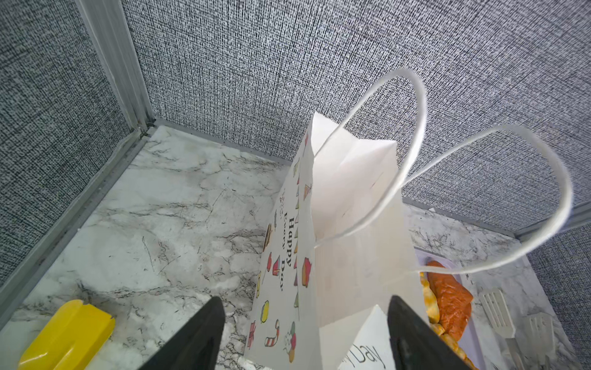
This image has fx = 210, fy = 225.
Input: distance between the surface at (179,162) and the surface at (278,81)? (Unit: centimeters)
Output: About 26.2 cm.
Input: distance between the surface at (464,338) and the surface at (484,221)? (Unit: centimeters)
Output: About 41.2 cm.
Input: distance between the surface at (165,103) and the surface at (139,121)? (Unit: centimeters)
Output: About 7.0 cm.
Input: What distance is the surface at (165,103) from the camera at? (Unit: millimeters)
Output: About 476 mm.
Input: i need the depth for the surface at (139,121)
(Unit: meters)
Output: About 0.475 m.
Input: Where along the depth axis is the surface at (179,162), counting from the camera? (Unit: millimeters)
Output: About 439 mm.
